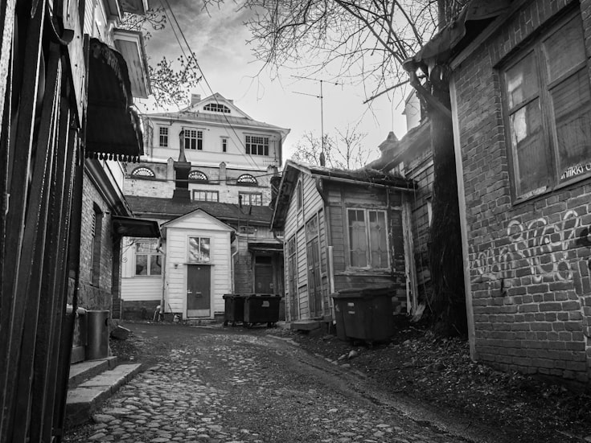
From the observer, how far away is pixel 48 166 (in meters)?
2.36

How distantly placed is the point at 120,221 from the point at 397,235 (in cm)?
683

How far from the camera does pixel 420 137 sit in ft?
40.7

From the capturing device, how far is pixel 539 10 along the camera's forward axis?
5.31m

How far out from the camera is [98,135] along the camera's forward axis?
276 inches

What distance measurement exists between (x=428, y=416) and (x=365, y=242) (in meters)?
8.61

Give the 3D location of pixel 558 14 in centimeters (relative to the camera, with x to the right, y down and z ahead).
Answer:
(271, -214, 510)

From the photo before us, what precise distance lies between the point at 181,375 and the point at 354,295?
3.63 m

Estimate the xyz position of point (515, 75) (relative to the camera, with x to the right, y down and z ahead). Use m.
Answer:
(2.61, -1.72, 5.90)

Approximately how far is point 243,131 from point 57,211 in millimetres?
36435

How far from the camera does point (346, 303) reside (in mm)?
9987

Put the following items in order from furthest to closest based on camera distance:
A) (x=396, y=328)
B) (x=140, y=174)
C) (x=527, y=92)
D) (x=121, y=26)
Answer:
1. (x=140, y=174)
2. (x=121, y=26)
3. (x=396, y=328)
4. (x=527, y=92)

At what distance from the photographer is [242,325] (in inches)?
788

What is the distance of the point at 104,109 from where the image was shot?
6.23 metres

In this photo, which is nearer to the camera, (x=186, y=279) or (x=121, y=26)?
(x=121, y=26)

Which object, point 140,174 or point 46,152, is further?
point 140,174

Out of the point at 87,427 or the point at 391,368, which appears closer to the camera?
the point at 87,427

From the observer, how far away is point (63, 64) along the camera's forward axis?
2.57 metres

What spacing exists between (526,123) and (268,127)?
33572mm

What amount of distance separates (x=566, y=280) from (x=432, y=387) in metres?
2.11

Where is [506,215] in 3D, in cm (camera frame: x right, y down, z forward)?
(244, -7, 580)

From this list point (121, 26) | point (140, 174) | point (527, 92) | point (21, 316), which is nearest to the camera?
point (21, 316)

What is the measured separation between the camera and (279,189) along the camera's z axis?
1785 cm
